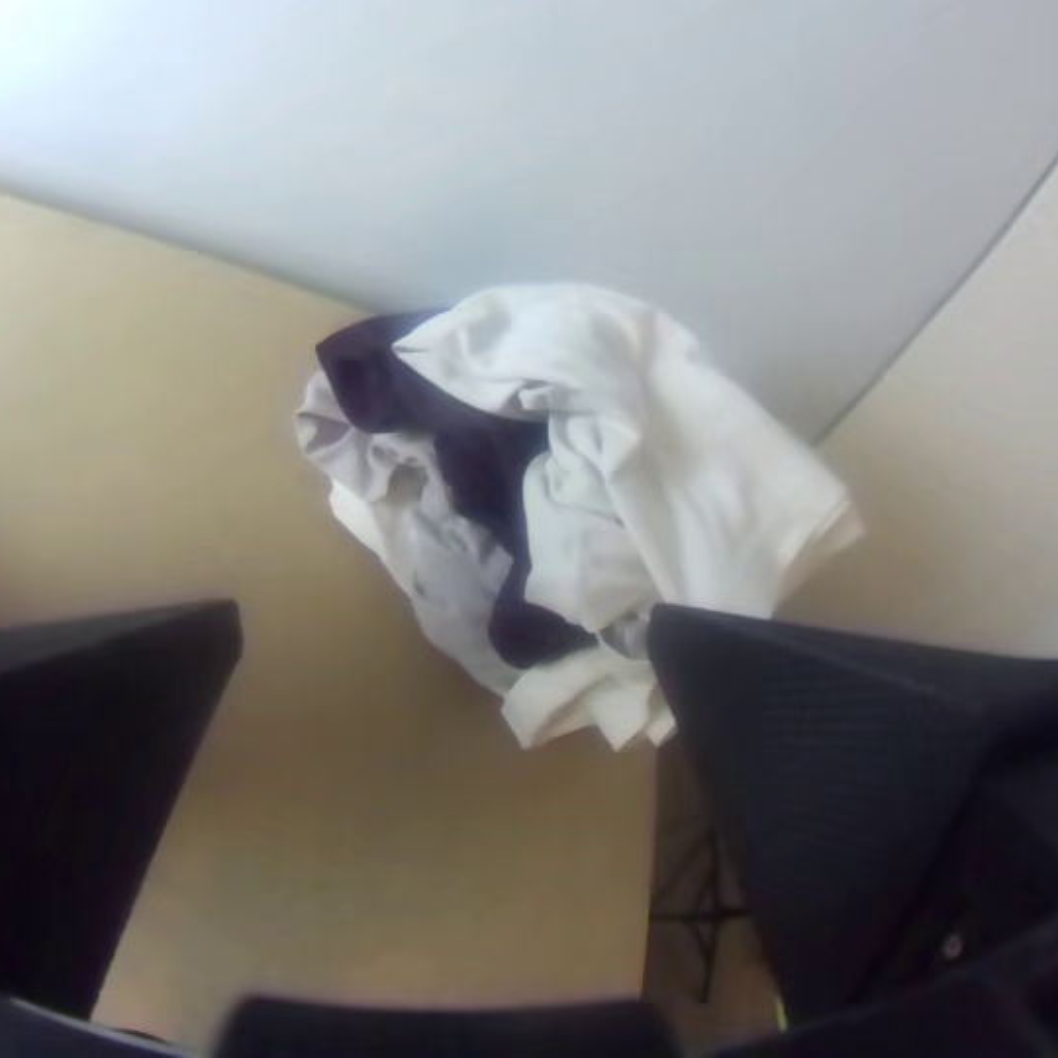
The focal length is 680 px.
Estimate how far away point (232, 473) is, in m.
0.48
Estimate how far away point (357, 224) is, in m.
0.69
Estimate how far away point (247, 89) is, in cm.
58.3
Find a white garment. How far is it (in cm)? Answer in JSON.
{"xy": [686, 508], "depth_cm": 32.3}
